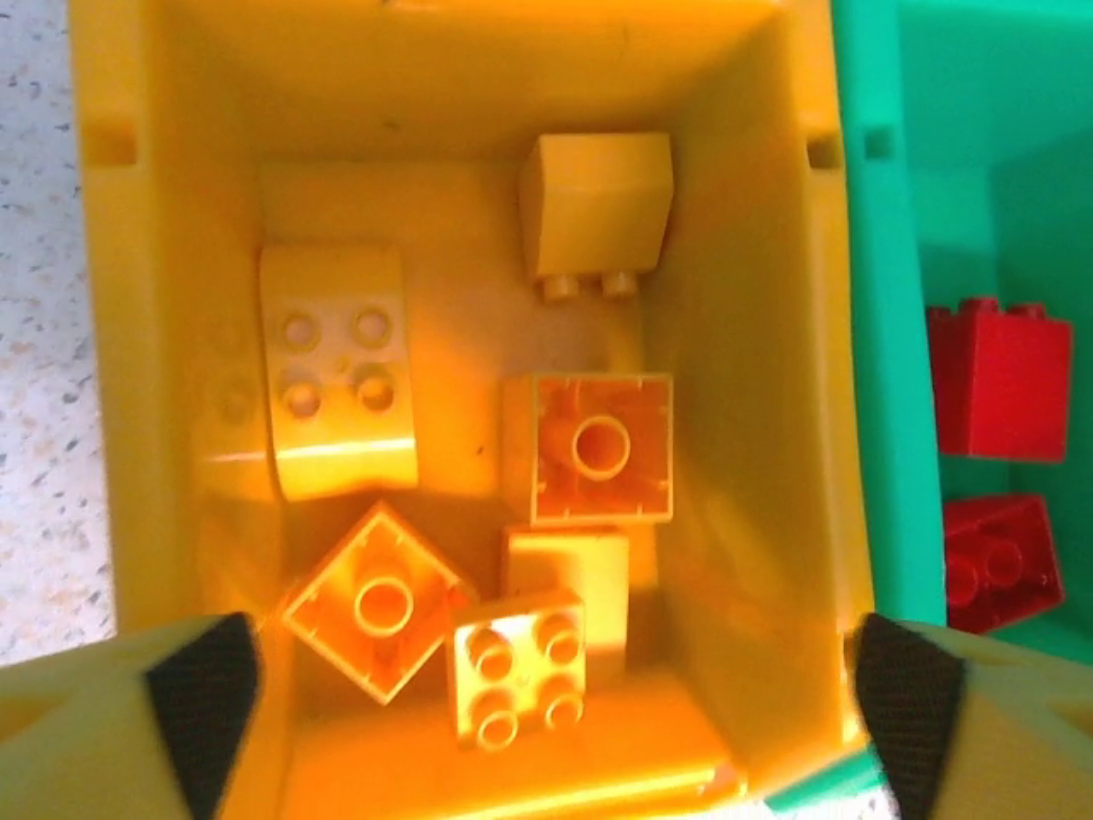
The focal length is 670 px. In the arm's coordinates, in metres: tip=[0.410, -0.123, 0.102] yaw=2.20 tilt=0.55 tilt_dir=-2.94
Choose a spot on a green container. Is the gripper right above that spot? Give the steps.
Green container: at (965, 94)
Where the gripper would land: (477, 545)
Offset right in the image ≈ 0.107 m
Offset up in the image ≈ 0.109 m
Image right, in the arm's axes = (cos(yaw), sin(yaw)) = (cos(2.20), sin(2.20)) = (-0.589, 0.808)
Image up, in the arm's axes = (-sin(yaw), cos(yaw)) = (-0.808, -0.589)
Move = offset right × image right + offset up × image up = 0.107 × (-0.589, 0.808) + 0.109 × (-0.808, -0.589) = (-0.151, 0.022) m
Goal = tip + move = (0.410, -0.123) + (-0.151, 0.022) = (0.259, -0.101) m
Length of the move = √((-0.151)² + 0.022²) = 0.153 m
Lined up (within 0.02 m)? 0.153 ≥ 0.02, so no
